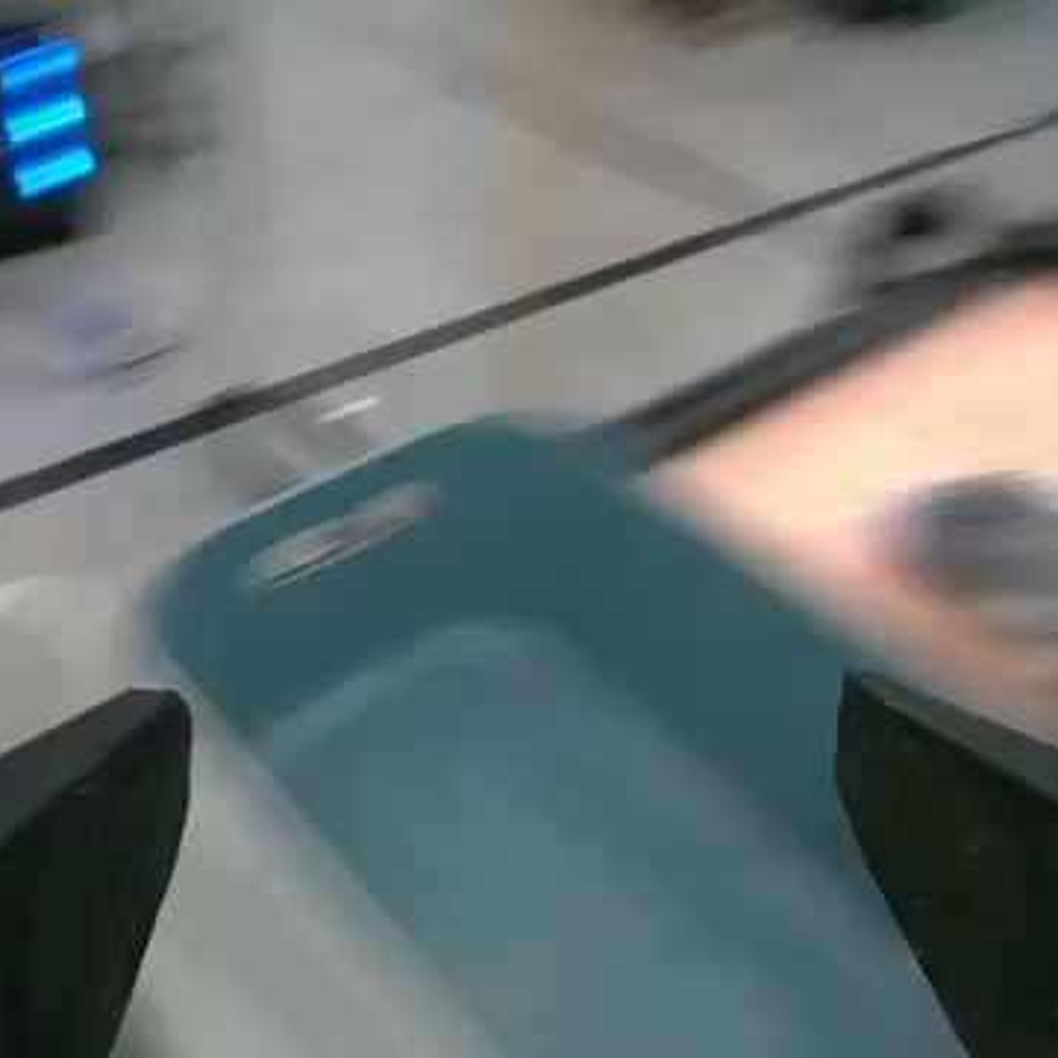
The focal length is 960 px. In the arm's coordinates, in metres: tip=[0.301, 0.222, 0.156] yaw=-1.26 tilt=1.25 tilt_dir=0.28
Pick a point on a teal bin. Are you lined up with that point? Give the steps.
Teal bin: at (501, 677)
Where the gripper would land if lowered straight down: below the picture
Error right in the picture ≈ 0.027 m
Error up in the picture ≈ 0.134 m
Picture right, in the arm's axes = (cos(yaw), sin(yaw)) = (cos(-1.26), sin(-1.26)) = (0.306, -0.952)
Picture up, in the arm's axes = (-sin(yaw), cos(yaw)) = (0.952, 0.306)
Move = error right * picture right + error up * picture up = 0.027 * (0.306, -0.952) + 0.134 * (0.952, 0.306) = (0.136, 0.015) m
Target = tip + move = (0.301, 0.222) + (0.136, 0.015) = (0.437, 0.237) m
Length of the move = sqrt(0.136^2 + 0.015^2) = 0.137 m
Lined up (within 0.02 m)? 0.137 >= 0.02, so no
